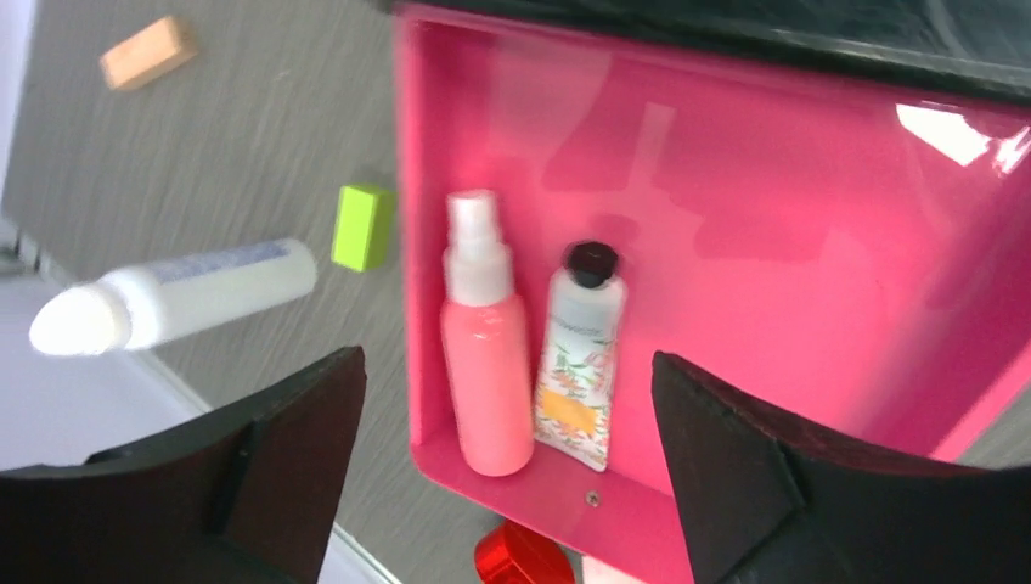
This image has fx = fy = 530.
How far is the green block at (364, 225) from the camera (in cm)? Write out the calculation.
True size ~ 5.4 cm
Opposite edges: (358, 271), (370, 185)
Size in pixels = sqrt((370 - 358)**2 + (271 - 185)**2) = 87 px
Distance = focal length * true size / size in pixels = 530 * 5.4 / 87 = 32.9 cm
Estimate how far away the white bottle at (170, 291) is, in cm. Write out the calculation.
True size ~ 4.2 cm
Opposite edges: (165, 261), (179, 337)
Size in pixels = sqrt((179 - 165)**2 + (337 - 261)**2) = 77 px
Distance = focal length * true size / size in pixels = 530 * 4.2 / 77 = 28.9 cm
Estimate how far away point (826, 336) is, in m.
0.161
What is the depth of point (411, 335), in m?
0.201
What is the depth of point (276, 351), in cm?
40.5
